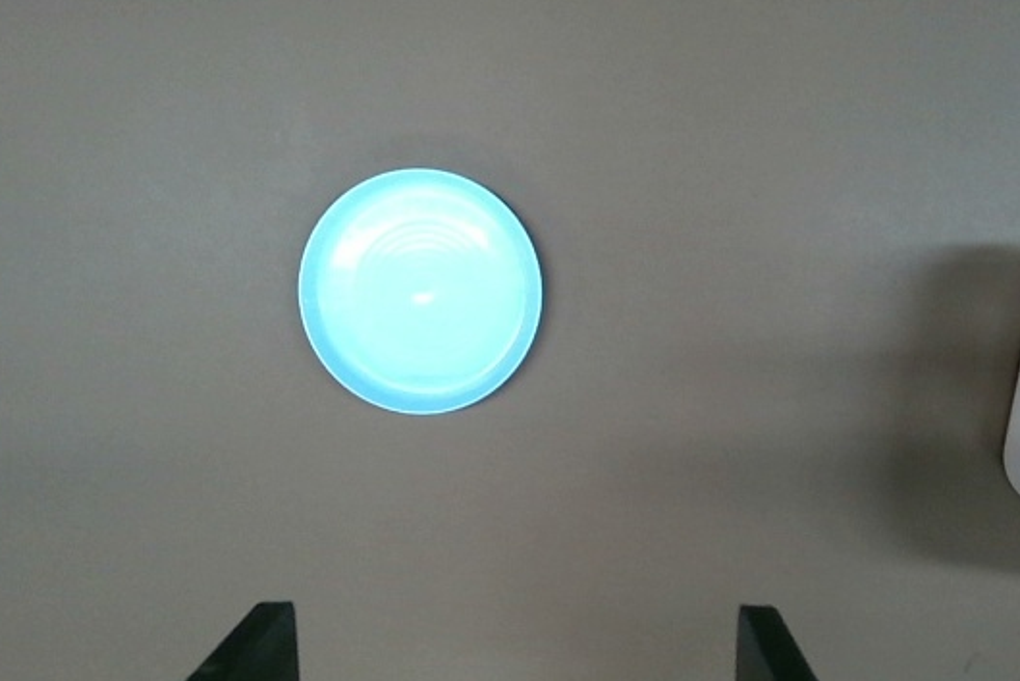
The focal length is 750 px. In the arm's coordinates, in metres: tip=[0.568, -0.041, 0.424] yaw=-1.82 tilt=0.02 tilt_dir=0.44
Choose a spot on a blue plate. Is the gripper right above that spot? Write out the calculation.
Blue plate: pixel (423, 288)
Going straight down, the gripper lands at: (557, 403)
Gap right in the image ~ -0.101 m
Gap up in the image ~ 0.091 m
Image right, in the arm's axes = (cos(yaw), sin(yaw)) = (cos(-1.82), sin(-1.82)) = (-0.247, -0.969)
Image up, in the arm's axes = (-sin(yaw), cos(yaw)) = (0.969, -0.247)
Move = gap right * image right + gap up * image up = -0.101 * (-0.247, -0.969) + 0.091 * (0.969, -0.247) = (0.113, 0.075) m
New position = tip + move = (0.568, -0.041) + (0.113, 0.075) = (0.681, 0.034) m
Length of the move = sqrt(0.113**2 + 0.075**2) = 0.136 m
Lined up (within 0.02 m)? 0.136 >= 0.02, so no
